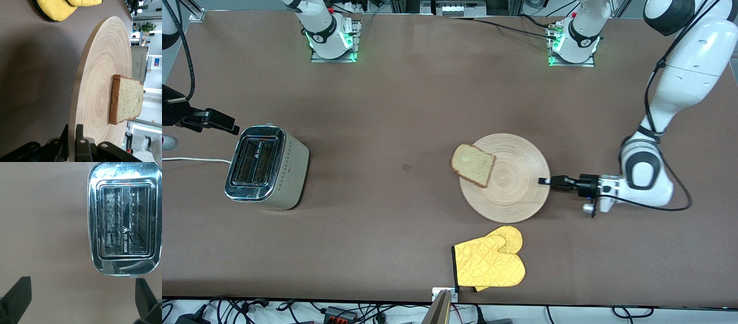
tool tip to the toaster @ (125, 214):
8.9 inches
